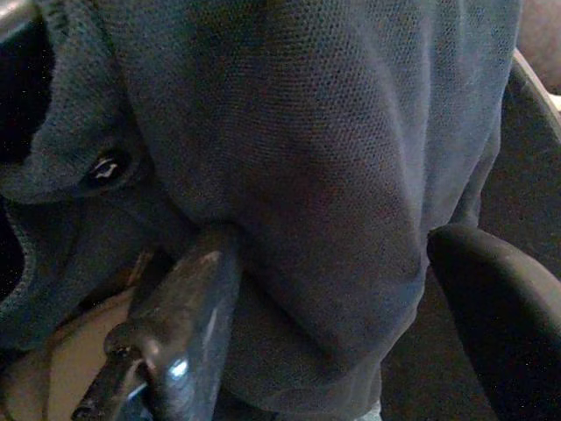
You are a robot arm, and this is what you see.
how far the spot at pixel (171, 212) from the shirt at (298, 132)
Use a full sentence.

The vector from the spot at pixel (171, 212) to the shirt at (298, 132) has a length of 49 millimeters.

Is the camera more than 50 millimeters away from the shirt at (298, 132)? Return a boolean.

true

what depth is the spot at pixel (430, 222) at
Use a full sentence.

The spot at pixel (430, 222) has a depth from the camera of 110 millimeters.

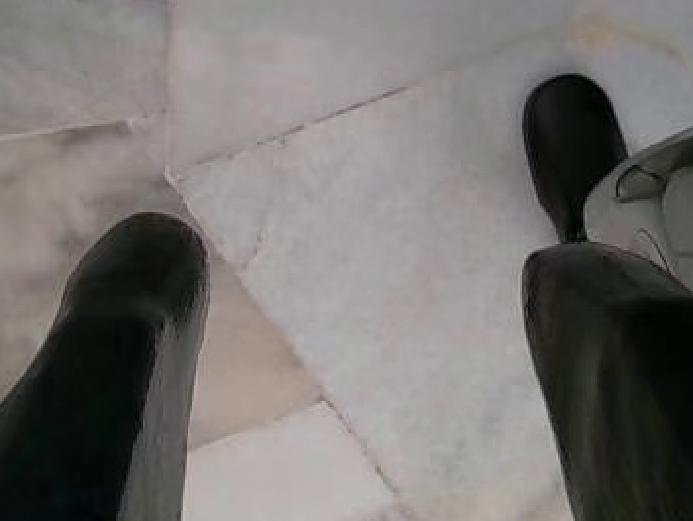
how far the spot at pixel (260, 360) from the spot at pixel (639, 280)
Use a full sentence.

The vector from the spot at pixel (260, 360) to the spot at pixel (639, 280) has a length of 612 millimeters.

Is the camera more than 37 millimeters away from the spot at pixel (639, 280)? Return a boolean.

true

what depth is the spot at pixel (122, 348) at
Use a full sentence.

The spot at pixel (122, 348) has a depth from the camera of 66 millimeters.

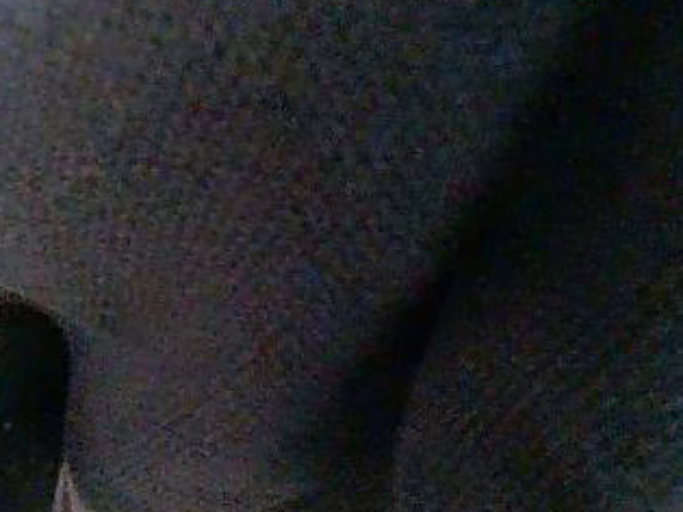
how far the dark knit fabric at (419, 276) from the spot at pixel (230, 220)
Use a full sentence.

The vector from the dark knit fabric at (419, 276) to the spot at pixel (230, 220) has a length of 13 millimeters.

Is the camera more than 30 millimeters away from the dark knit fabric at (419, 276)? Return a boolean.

true

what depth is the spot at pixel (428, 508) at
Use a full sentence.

The spot at pixel (428, 508) has a depth from the camera of 62 millimeters.

